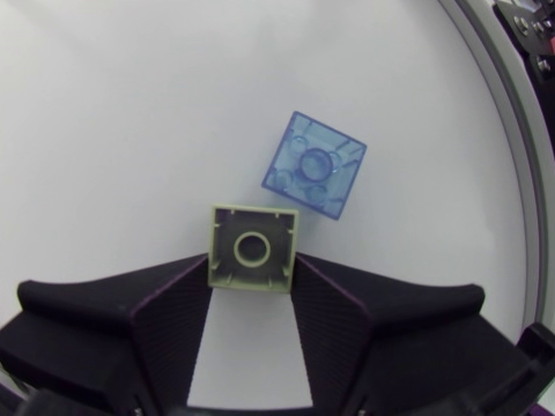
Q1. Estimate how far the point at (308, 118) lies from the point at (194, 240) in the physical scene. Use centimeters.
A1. The Euclidean distance from the point at (194, 240) to the point at (308, 118) measures 7.2 centimeters.

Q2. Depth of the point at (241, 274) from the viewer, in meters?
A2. Relative to the camera, the point at (241, 274) sits at a depth of 0.092 meters.

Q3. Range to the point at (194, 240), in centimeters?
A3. Relative to the camera, the point at (194, 240) sits at a depth of 11.4 centimeters.

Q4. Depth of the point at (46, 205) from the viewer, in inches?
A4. The depth of the point at (46, 205) is 4.3 inches.

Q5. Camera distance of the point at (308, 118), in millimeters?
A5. Along the camera's viewing axis, the point at (308, 118) is 94 millimeters out.

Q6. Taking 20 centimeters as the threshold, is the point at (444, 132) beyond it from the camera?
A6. no

